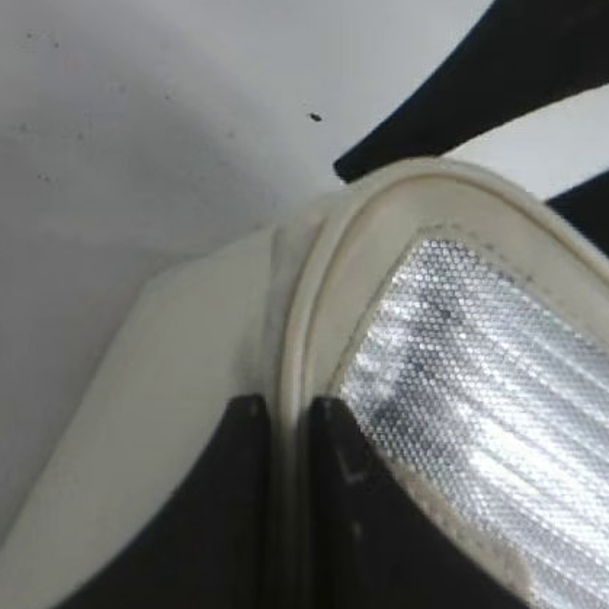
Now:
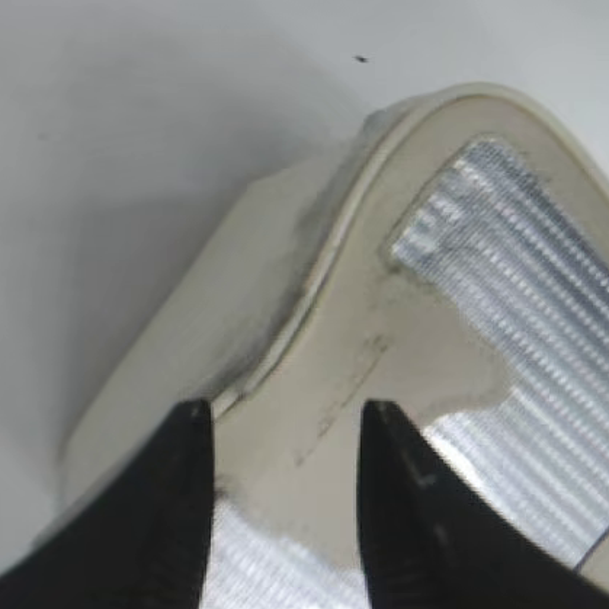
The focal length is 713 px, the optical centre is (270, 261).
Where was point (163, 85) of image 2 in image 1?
[52, 162]
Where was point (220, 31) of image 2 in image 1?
[124, 90]
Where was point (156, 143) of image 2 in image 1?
[46, 238]
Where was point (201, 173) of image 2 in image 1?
[108, 274]
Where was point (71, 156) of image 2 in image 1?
out of view
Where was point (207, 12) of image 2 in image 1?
[106, 66]
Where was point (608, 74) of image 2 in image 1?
[574, 127]
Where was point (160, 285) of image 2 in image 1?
[60, 425]
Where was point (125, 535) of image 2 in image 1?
on the gripper
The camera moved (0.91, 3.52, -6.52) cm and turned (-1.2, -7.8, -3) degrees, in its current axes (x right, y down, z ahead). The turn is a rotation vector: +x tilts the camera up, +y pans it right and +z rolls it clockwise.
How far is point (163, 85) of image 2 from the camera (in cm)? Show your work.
In image 1: (52, 162)
Lens distortion: small
With the camera's turn undone = (52, 162) rotated by (1.2, 7.8, 3) degrees = (160, 142)
Shift in y = 142 - 85 = 57 px
Pixels from centre = 142 - 261 = -119 px
Depth = (focal length * move down - pixels from centre * move ahead) / shift = (713 * 3.52 - (-119) * (-6.52)) / 57 = (2509.76 - 775.88) / 57 = 1733.88 / 57 = 30.4 cm
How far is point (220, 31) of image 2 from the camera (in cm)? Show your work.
In image 1: (124, 90)
Lens distortion: small
With the camera's turn undone = (124, 90) rotated by (1.2, 7.8, 3) degrees = (232, 72)
Shift in y = 72 - 31 = 41 px
Pixels from centre = 72 - 261 = -189 px
Depth = (focal length * move down - pixels from centre * move ahead) / shift = (713 * 3.52 - (-189) * (-6.52)) / 41 = (2509.76 - 1232.28) / 41 = 1277.48 / 41 = 31.2 cm
